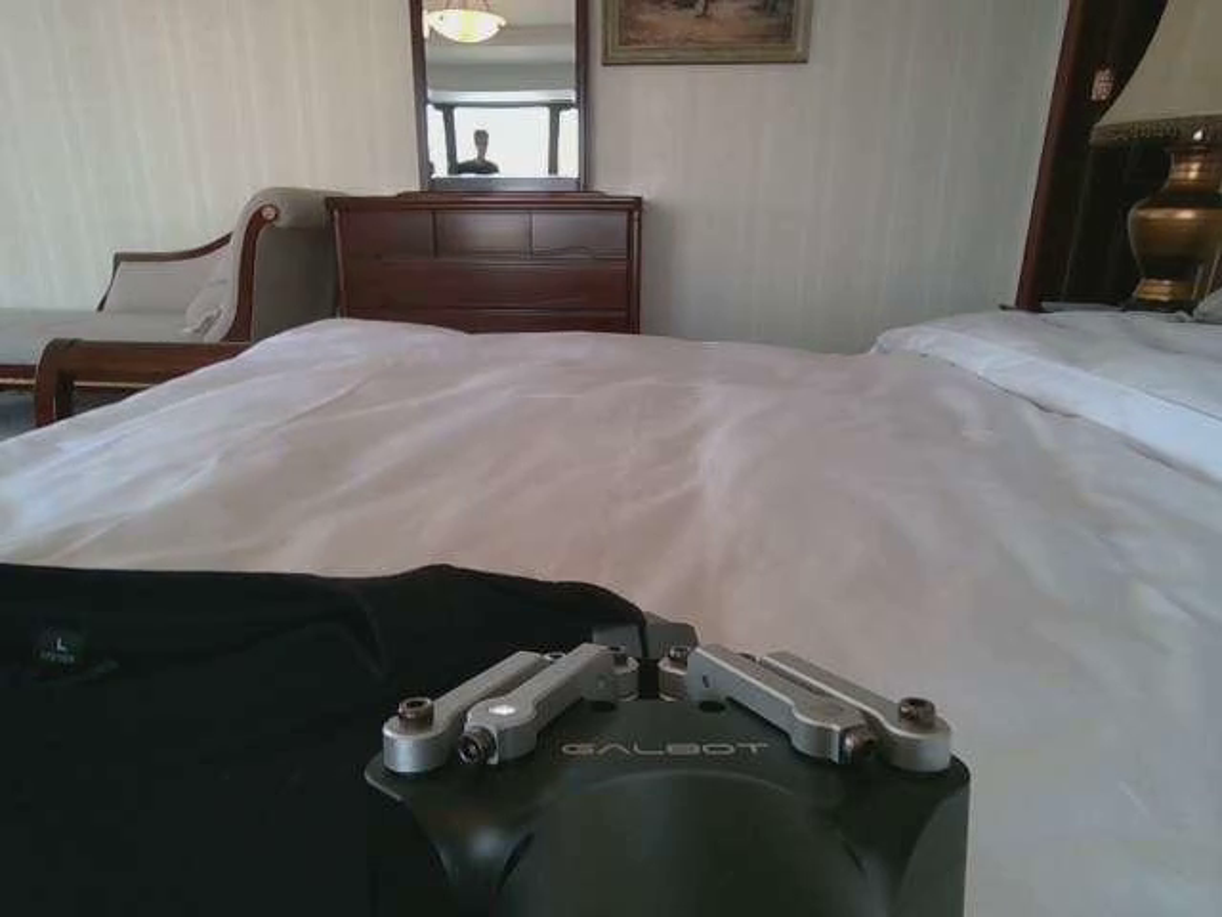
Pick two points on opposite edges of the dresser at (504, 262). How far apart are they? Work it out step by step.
Real span ≈ 108.8 cm
Endpoints: (338, 262), (638, 262)
Span in the image = 638 - 338 = 300 px
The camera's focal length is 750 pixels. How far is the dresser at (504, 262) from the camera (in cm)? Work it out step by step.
Depth = focal length * real span / span in the image = 750 * 108.8 / 300 = 272.0 cm
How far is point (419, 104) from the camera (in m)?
2.92
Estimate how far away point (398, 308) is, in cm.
274.5
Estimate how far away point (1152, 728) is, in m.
0.31
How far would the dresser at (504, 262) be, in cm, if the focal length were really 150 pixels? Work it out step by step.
Depth = focal length * real span / span in the image = 150 * 108.8 / 300 = 54.4 cm
